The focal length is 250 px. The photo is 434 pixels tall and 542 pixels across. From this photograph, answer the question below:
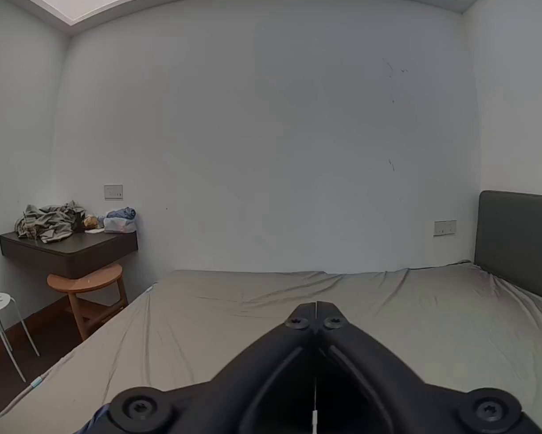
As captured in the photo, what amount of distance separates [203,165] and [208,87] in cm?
48.0

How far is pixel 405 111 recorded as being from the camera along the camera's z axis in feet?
4.17

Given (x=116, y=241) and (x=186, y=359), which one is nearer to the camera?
(x=186, y=359)

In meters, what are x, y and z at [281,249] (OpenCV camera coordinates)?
(0.060, 0.193, 1.480)

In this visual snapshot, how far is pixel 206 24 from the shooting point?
1.32 m

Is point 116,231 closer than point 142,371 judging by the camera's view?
No

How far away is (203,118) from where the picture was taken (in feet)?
4.64

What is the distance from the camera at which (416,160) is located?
131.0 centimetres

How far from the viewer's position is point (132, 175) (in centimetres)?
152.0

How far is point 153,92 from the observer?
1424mm

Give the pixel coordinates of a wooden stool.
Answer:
(88,294)

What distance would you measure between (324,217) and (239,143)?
0.65 metres

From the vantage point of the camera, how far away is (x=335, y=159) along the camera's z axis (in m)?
1.37

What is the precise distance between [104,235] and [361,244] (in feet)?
5.15

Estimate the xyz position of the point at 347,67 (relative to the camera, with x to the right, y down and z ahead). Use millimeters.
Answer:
(433, -889, 1273)

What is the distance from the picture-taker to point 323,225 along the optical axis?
56.31 inches

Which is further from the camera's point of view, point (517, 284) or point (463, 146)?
point (463, 146)

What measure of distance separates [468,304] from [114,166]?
220.5 cm
